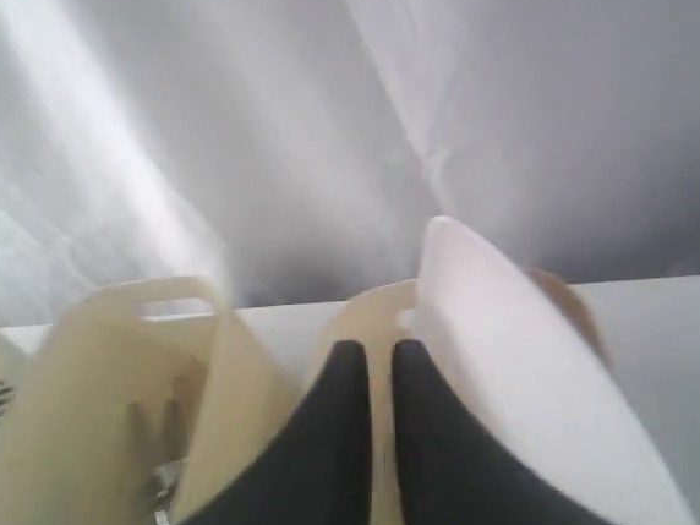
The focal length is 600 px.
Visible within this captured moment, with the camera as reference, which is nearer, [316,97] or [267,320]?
[316,97]

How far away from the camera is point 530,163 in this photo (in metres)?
0.487

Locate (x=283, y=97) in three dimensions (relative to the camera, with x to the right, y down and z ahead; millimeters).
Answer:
(-52, -129, 468)

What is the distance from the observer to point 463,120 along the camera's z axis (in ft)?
1.508

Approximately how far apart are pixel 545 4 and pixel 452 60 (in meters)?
0.070

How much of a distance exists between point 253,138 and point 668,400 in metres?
0.380

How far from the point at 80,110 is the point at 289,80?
7.81 inches

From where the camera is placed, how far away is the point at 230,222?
60.8cm

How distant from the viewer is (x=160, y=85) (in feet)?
1.576

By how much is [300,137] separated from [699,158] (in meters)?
0.311

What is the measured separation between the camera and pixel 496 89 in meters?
0.433

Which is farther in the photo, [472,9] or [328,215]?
[328,215]

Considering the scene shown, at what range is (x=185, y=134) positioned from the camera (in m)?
0.520

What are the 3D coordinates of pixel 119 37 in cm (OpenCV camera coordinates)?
(-17.2, -16.8, 45.1)

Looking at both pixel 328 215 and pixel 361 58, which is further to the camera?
pixel 328 215

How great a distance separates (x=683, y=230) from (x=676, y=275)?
0.057 m

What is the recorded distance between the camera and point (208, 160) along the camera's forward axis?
1.778 feet

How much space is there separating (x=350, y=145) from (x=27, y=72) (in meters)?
0.271

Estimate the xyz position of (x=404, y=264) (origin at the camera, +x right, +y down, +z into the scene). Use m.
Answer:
(0.055, 0.002, 0.606)

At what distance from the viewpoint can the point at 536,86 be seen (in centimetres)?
42.5

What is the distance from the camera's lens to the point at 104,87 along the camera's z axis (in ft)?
1.620
